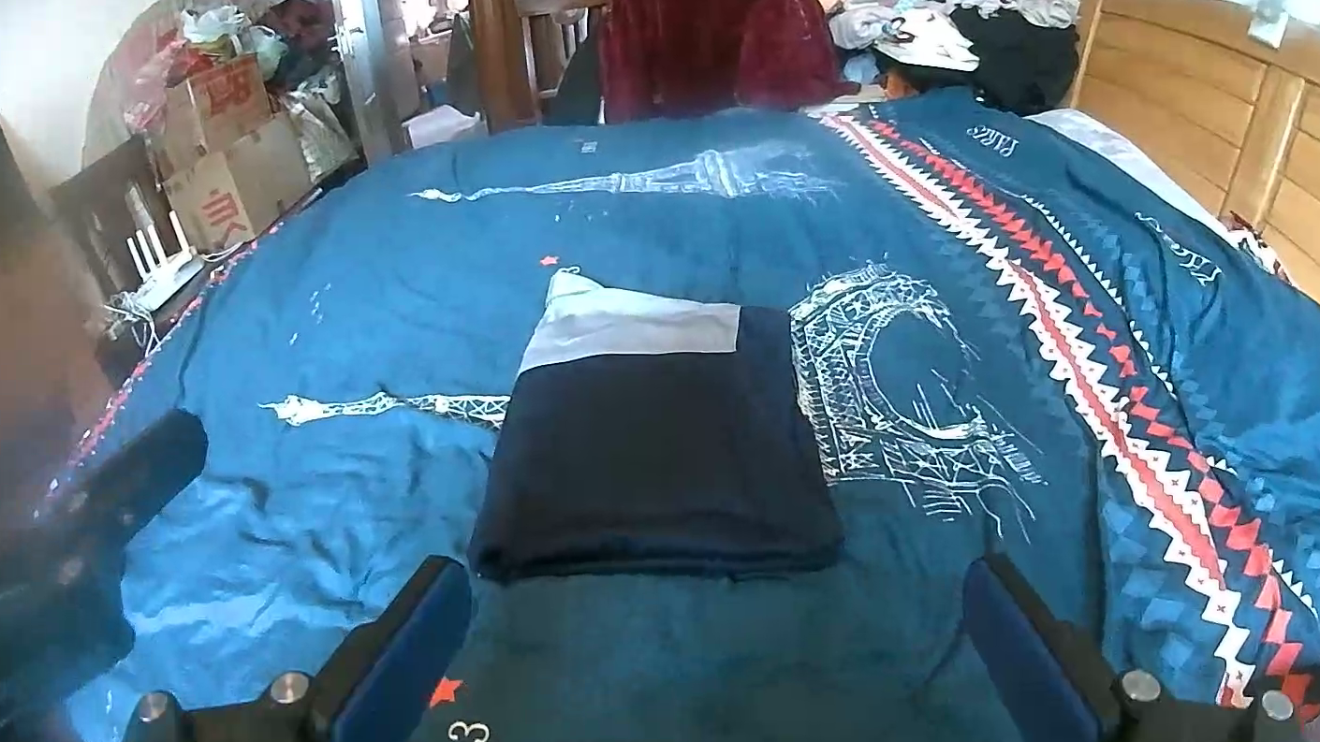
How wide is the navy garment near (675,463) from the gripper's point of view? I need it in mm. Format: JSON
=> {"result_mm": 256}
Which would the camera see as farther away: the blue bedspread near (1039,366) or the navy garment near (675,463)? Format: JSON
=> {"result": "blue bedspread"}
